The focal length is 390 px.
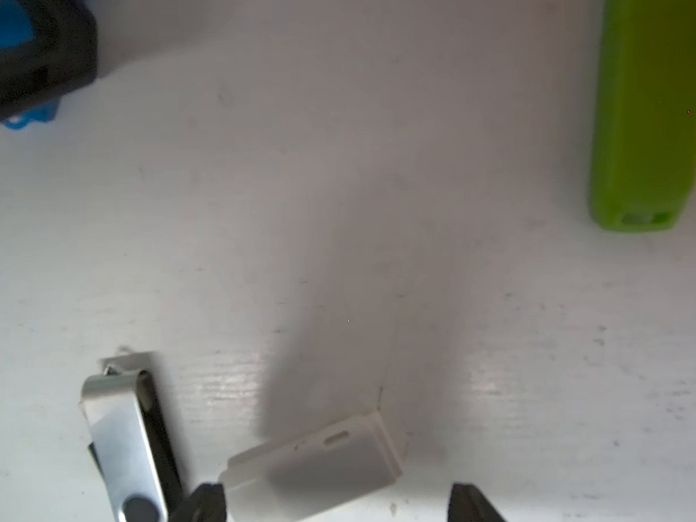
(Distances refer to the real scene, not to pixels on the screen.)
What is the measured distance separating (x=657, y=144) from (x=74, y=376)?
0.163 m

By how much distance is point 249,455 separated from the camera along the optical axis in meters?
0.116

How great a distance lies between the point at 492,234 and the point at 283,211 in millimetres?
56

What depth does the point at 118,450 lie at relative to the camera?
0.105 metres

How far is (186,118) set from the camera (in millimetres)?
102

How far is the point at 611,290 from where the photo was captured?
106 mm

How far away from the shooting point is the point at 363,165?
104 mm

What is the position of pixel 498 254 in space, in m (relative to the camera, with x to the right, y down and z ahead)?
(0.040, -0.001, 0.107)

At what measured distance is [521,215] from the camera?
105 millimetres

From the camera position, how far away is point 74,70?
8.1cm

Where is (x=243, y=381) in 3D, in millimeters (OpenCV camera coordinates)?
(-32, 34, 112)

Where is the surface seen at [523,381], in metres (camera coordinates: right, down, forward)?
(0.050, 0.033, 0.113)

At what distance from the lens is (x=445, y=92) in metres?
0.101

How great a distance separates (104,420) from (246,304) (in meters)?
0.051

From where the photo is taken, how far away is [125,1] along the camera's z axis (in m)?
0.098

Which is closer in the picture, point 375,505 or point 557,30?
point 557,30

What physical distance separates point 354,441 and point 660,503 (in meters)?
0.089

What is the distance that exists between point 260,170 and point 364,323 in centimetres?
4.8

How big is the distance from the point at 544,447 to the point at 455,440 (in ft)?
0.085
